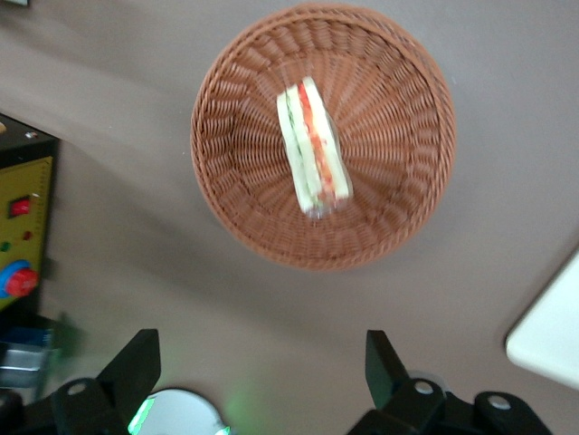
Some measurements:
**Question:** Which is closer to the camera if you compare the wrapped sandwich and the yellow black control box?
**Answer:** The wrapped sandwich.

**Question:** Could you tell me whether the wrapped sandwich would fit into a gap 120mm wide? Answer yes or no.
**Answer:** Yes.

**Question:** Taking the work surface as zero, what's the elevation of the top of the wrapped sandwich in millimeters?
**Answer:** Roughly 127mm.

